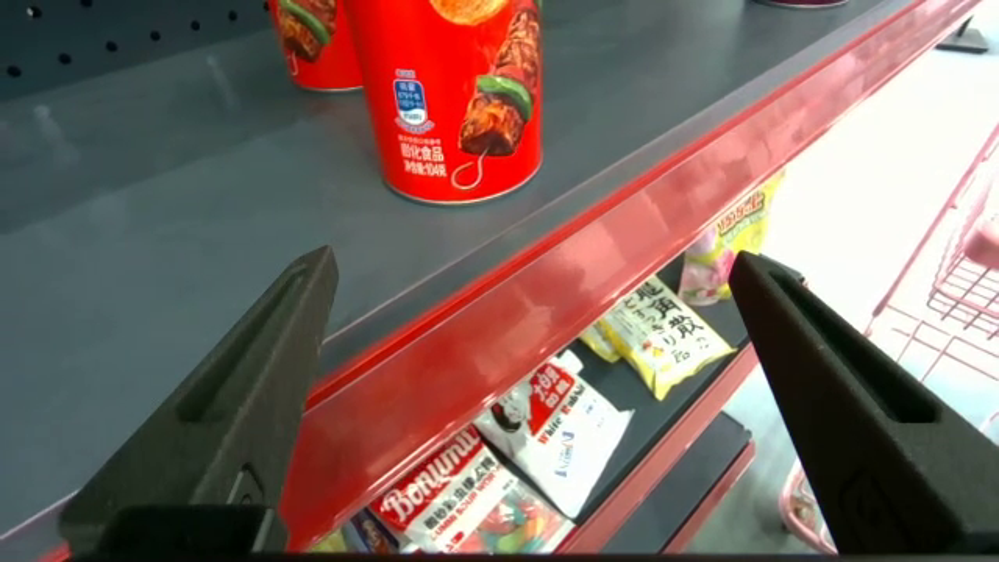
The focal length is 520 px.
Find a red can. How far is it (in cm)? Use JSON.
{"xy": [453, 94], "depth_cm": 16.6}
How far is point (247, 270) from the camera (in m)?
0.177
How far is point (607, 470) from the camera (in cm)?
55.4
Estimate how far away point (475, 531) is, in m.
0.487
